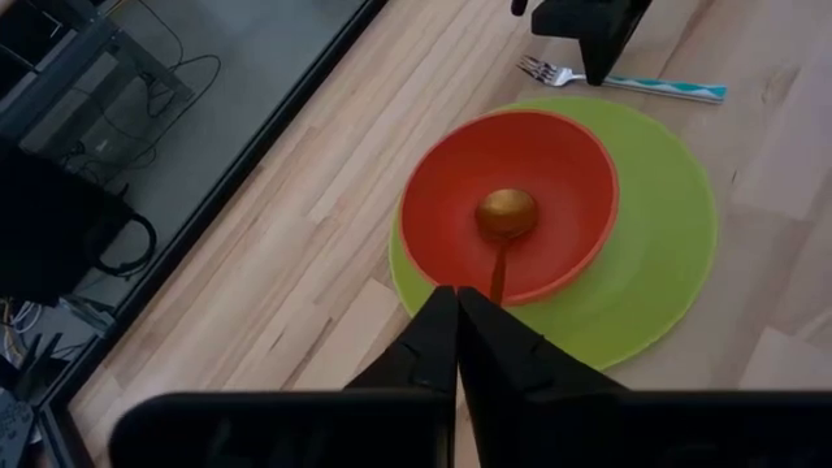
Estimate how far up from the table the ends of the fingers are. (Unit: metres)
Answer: 0.228 metres
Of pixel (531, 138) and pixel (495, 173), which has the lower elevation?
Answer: pixel (495, 173)
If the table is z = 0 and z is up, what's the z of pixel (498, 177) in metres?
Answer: 0.034 metres
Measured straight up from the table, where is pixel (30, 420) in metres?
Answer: 0.020 metres
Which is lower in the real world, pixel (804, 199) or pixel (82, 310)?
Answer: pixel (804, 199)
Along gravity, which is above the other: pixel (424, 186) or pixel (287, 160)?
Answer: pixel (424, 186)
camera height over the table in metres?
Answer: 0.329 metres
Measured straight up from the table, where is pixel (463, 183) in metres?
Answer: 0.044 metres
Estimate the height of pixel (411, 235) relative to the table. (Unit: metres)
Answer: 0.072 metres
